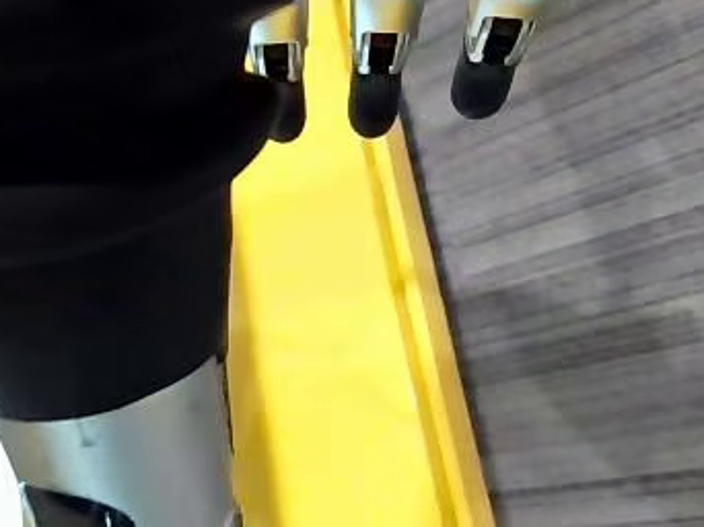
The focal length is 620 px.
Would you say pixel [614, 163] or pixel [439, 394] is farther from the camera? pixel [614, 163]
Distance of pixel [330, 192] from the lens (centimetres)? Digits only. 48.3
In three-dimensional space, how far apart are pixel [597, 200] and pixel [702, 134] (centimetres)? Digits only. 9.6
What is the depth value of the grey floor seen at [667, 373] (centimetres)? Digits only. 57.3
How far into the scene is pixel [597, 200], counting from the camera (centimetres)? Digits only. 60.9
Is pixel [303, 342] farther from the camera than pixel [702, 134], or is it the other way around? pixel [702, 134]
